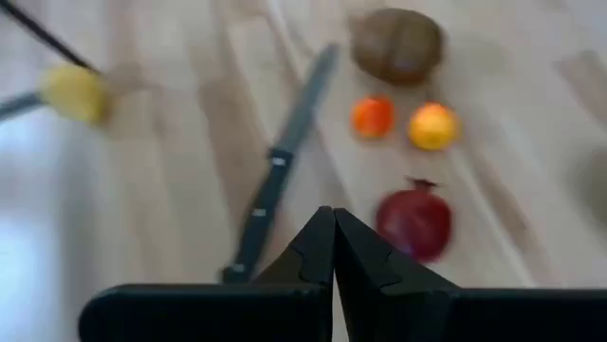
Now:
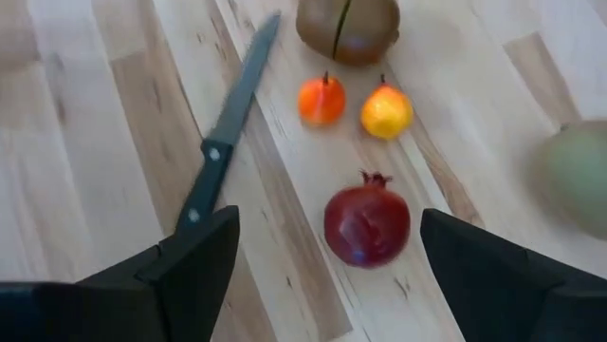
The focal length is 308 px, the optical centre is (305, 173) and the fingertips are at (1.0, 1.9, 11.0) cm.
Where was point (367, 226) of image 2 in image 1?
[414, 225]
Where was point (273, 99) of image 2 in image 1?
[329, 115]
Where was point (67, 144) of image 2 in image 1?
[162, 153]
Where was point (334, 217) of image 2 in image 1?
[384, 216]
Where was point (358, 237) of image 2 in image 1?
[405, 234]
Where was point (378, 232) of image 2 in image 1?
[424, 231]
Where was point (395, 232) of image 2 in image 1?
[439, 231]
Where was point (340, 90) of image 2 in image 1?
[389, 108]
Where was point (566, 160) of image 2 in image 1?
out of view
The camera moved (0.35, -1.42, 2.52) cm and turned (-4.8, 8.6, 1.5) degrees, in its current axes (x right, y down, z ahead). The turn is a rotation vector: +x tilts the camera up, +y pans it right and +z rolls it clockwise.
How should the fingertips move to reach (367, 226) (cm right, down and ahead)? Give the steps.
In image 1: (414, 225)
Lens distortion: small
With the camera's turn undone = (414, 225) rotated by (4.8, -8.6, -1.5) degrees = (364, 195)
Disparity in y = 195 - 226 = -31 px
Pixels from centre = 195 - 173 = 22 px
Depth = (focal length * move down - pixels from centre * move ahead) / disparity = (308 * (-1.42) - 22 * 2.52) / (-31) = (-437.36 - 55.44) / (-31) = -492.8 / (-31) = 15.9 cm
Right of the camera = (x - centre x) * depth / focal length = (367 - 305) * 15.9 / 308 = 3.2 cm
Down from the camera = (y - centre y) * depth / focal length = (226 - 173) * 15.9 / 308 = 2.7 cm
From the fingertips = (right, down, depth) - fingertips = (3.2, 2.7, 15.9) - (1.0, 1.9, 11.0) = (2.2, 0.8, 4.9) cm
Would closing now pinch that exact spot? no
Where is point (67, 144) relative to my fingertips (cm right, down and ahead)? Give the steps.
In image 1: (162, 153)
Lens distortion: small
With the camera's turn undone = (162, 153) rotated by (4.8, -8.6, -1.5) degrees = (99, 129)
Disparity in x = 99 - 67 = 32 px
Pixels from centre = 99 - 305 = -206 px
Depth = (focal length * move right - pixels from centre * move ahead) / disparity = (308 * 0.35 - (-206) * 2.52) / 32 = (107.8 - (-519.12)) / 32 = 626.92 / 32 = 19.6 cm
Right of the camera: about -15.3 cm
Down from the camera: about -1.9 cm
From the fingertips = (right, down, depth) - fingertips = (-15.3, -1.9, 19.6) - (1.0, 1.9, 11.0) = (-16.3, -3.8, 8.6) cm
Would closing now pinch that exact spot? no
